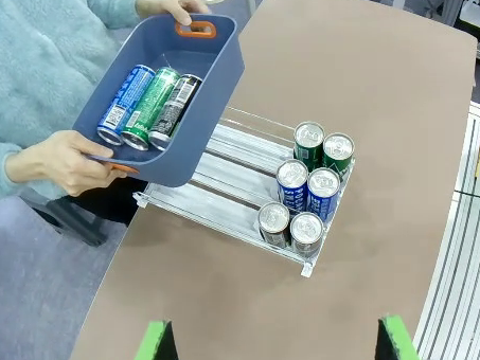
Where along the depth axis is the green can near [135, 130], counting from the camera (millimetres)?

543 millimetres

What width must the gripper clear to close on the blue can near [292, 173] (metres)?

0.043 metres

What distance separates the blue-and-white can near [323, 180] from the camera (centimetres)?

59.5 centimetres

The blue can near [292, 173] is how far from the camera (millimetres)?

605 millimetres

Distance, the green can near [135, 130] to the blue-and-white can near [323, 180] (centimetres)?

30.2 centimetres

